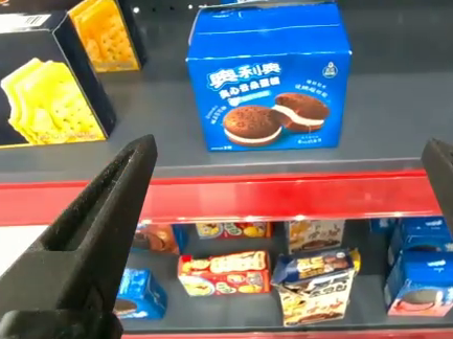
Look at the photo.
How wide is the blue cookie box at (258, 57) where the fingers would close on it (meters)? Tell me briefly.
Width-wise, the blue cookie box at (258, 57) comes in at 0.102 meters.
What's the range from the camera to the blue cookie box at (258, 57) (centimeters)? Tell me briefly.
In camera coordinates, the blue cookie box at (258, 57) has a depth of 21.1 centimeters.
